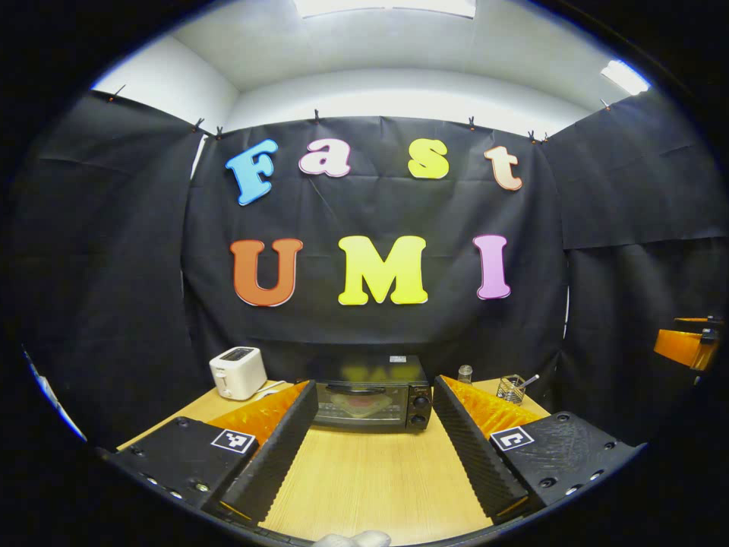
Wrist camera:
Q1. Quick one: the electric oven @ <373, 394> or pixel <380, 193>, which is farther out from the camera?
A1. pixel <380, 193>

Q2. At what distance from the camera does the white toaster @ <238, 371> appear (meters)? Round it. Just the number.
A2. 0.64

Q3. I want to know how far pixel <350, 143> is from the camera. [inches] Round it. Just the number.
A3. 39

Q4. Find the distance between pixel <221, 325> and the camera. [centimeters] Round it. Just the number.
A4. 88

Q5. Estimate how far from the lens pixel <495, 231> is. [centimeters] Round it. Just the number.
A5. 92

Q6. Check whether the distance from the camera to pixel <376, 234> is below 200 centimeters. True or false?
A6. true

